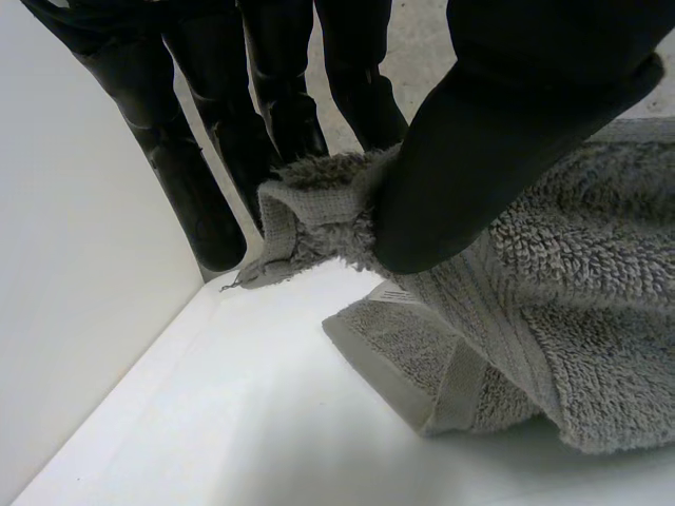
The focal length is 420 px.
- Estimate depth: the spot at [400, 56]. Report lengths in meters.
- around 0.621 m
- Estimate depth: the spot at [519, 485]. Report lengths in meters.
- around 0.180 m
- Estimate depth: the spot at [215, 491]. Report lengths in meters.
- around 0.231 m
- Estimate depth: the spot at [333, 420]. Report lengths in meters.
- around 0.259 m
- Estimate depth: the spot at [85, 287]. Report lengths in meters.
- around 0.414 m
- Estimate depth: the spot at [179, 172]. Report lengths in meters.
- around 0.122 m
